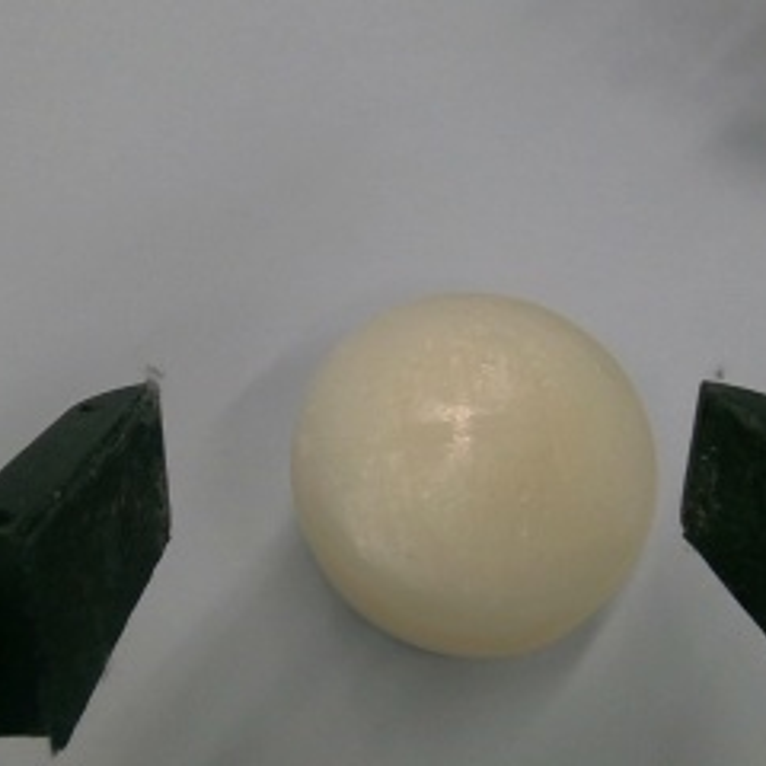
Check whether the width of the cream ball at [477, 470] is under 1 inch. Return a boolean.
False

